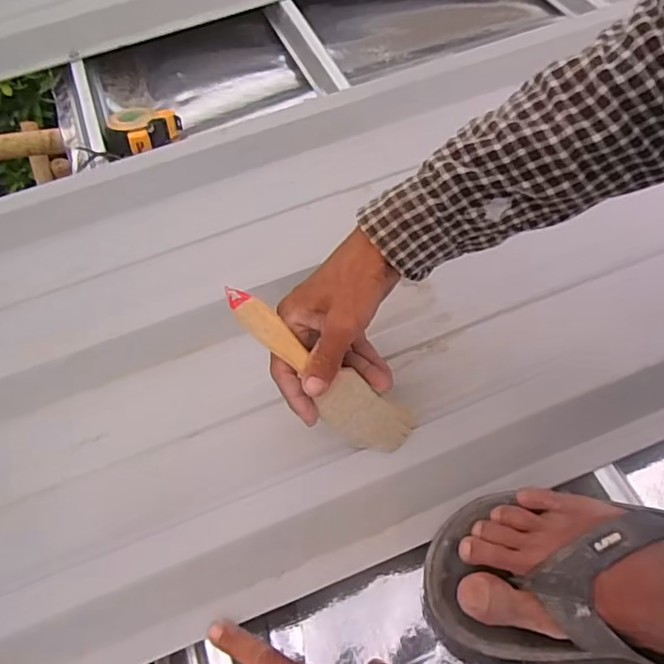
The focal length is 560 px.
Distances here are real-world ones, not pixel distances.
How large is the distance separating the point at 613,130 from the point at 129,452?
43.8 cm

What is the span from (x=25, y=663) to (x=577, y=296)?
0.548 metres

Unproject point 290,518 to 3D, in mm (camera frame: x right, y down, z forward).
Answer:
(-31, 142, 426)

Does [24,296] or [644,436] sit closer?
[644,436]

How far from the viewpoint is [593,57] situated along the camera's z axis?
330mm

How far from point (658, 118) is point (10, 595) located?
1.774 feet

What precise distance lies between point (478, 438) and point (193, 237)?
0.363 metres

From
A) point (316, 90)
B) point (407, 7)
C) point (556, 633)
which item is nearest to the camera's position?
point (556, 633)

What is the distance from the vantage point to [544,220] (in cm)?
38.6

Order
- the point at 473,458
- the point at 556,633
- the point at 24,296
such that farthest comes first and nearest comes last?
1. the point at 24,296
2. the point at 473,458
3. the point at 556,633

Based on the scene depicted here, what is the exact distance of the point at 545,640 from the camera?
386 millimetres

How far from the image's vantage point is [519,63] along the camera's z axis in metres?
0.698

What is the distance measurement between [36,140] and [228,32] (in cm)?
145.4

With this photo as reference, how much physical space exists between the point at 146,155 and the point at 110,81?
12.73 inches

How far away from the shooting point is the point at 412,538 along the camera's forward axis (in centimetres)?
44.4

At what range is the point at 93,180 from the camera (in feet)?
2.111

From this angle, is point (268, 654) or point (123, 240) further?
point (123, 240)

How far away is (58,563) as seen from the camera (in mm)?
426

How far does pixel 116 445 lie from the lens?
19.45 inches

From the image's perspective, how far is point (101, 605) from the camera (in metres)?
0.412

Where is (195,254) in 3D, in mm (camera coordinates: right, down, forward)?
(-144, -82, 594)

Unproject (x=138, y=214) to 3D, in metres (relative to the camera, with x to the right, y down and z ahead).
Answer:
(-0.217, -0.132, 0.632)

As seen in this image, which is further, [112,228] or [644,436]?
[112,228]
